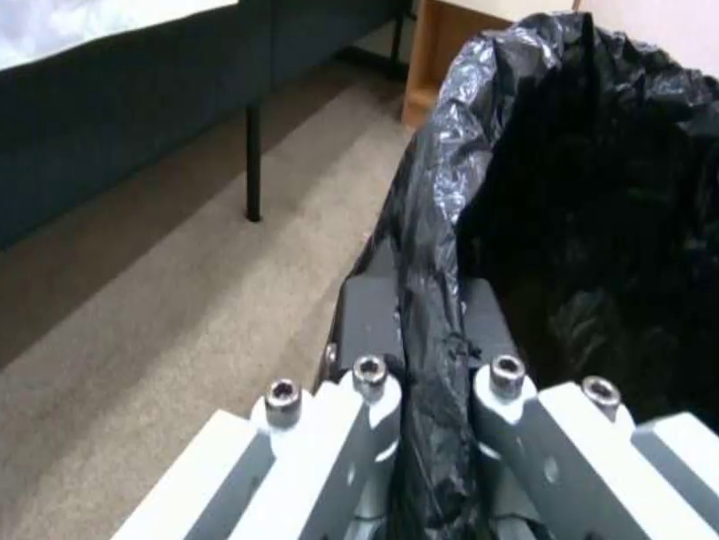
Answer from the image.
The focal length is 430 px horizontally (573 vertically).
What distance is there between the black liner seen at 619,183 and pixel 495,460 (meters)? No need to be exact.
approx. 0.14 m
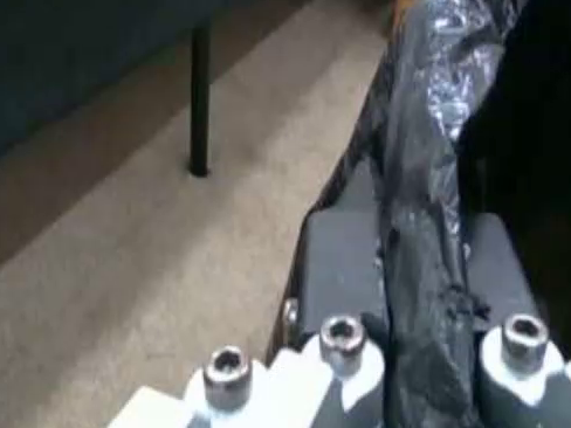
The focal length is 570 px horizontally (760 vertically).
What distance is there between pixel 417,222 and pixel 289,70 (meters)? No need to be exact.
approx. 1.02 m
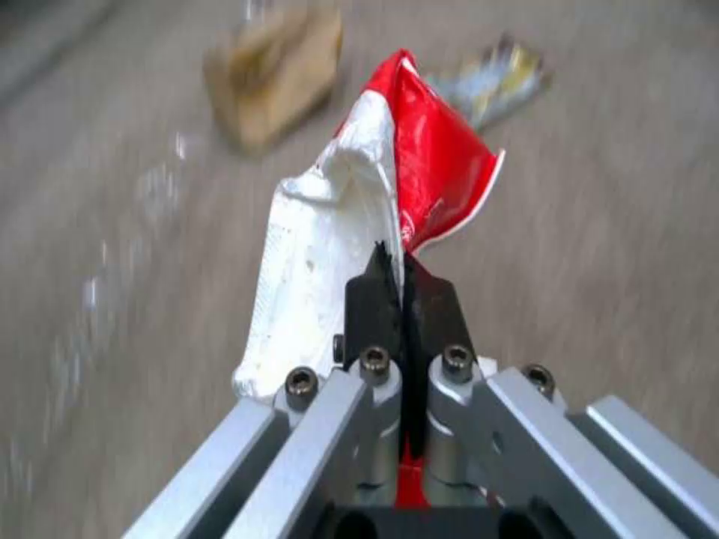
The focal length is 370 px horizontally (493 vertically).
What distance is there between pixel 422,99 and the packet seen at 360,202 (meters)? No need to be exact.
approx. 0.04 m
